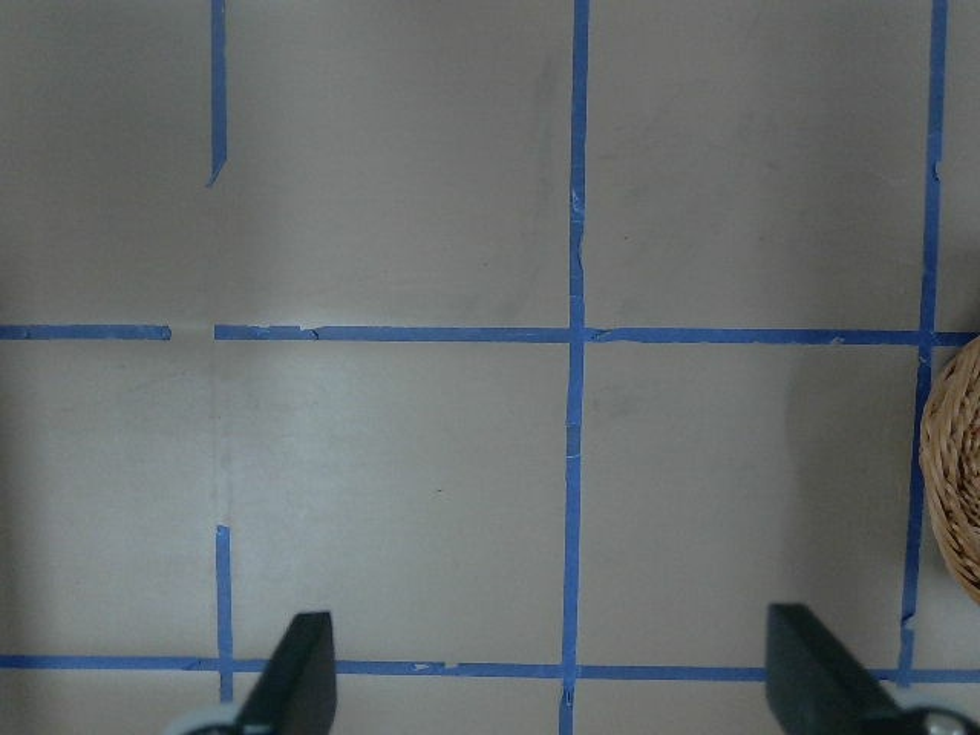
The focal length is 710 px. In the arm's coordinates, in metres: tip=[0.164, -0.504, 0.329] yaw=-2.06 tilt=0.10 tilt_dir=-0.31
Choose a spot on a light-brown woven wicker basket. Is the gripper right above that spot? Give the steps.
Light-brown woven wicker basket: at (951, 420)
Where the gripper would land: (521, 445)
Gap right in the image ≈ 0.249 m
Gap up in the image ≈ 0.017 m
Image right, in the arm's axes = (cos(yaw), sin(yaw)) = (cos(-2.06), sin(-2.06)) = (-0.470, -0.883)
Image up, in the arm's axes = (-sin(yaw), cos(yaw)) = (0.883, -0.470)
Move = gap right × image right + gap up × image up = 0.249 × (-0.470, -0.883) + 0.017 × (0.883, -0.470) = (-0.102, -0.228) m
Target = tip + move = (0.164, -0.504) + (-0.102, -0.228) = (0.062, -0.732) m
Length of the move = √((-0.102)² + (-0.228)²) = 0.250 m
Lined up (within 0.02 m)? 0.250 ≥ 0.02, so no
